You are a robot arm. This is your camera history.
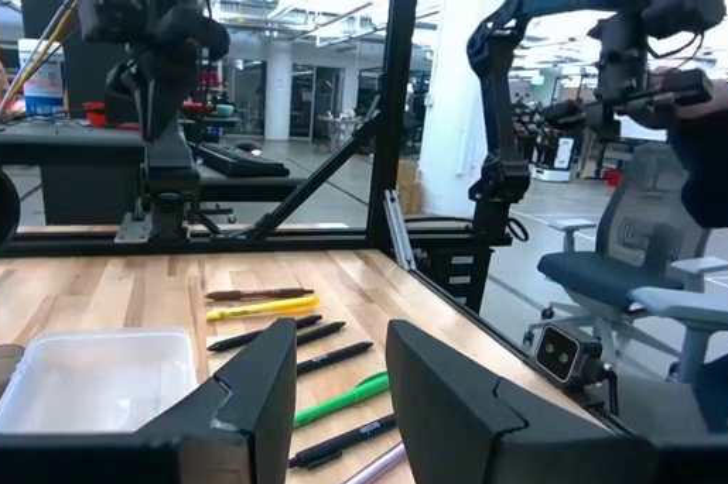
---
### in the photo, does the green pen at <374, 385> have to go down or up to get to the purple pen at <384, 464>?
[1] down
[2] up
[1] down

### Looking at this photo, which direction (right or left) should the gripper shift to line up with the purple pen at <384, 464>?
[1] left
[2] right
[2] right

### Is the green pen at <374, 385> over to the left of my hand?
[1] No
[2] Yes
[1] No

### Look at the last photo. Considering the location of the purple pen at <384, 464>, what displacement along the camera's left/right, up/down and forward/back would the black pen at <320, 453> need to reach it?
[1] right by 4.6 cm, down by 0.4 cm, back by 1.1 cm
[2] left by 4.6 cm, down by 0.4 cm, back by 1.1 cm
[1] right by 4.6 cm, down by 0.4 cm, back by 1.1 cm

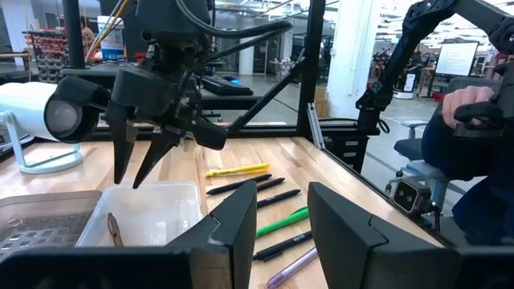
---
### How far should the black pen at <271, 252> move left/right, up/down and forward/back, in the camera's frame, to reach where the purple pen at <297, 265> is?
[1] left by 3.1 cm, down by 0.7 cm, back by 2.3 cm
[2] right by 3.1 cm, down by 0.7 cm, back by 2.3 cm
[2] right by 3.1 cm, down by 0.7 cm, back by 2.3 cm

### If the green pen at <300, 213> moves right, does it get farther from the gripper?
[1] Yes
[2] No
[1] Yes

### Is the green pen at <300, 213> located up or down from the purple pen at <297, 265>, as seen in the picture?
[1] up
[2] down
[1] up

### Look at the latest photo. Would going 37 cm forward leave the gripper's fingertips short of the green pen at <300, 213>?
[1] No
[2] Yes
[1] No

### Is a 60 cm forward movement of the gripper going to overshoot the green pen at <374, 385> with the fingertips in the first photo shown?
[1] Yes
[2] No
[1] Yes

